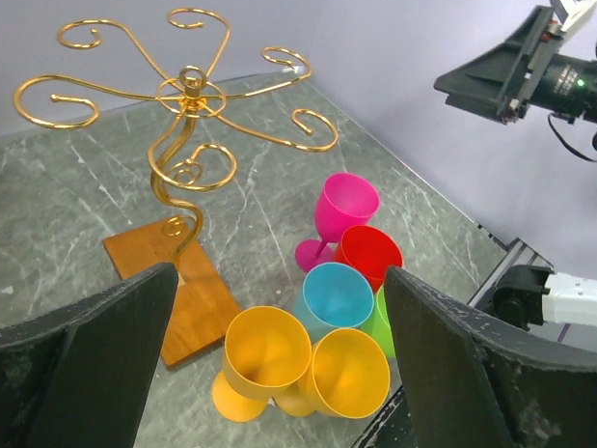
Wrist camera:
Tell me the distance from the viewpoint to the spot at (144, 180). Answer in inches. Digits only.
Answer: 25.7
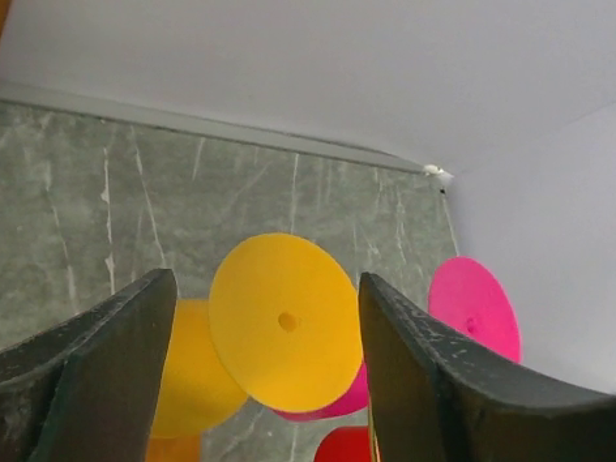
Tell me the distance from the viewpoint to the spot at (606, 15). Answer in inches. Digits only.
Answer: 22.0
